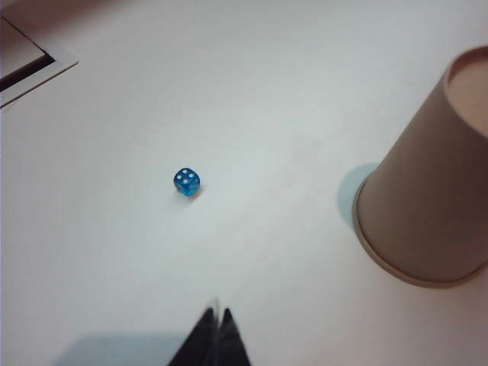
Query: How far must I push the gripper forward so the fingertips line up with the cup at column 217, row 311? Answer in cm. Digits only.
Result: 5.5
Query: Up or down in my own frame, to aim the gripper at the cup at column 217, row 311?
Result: down
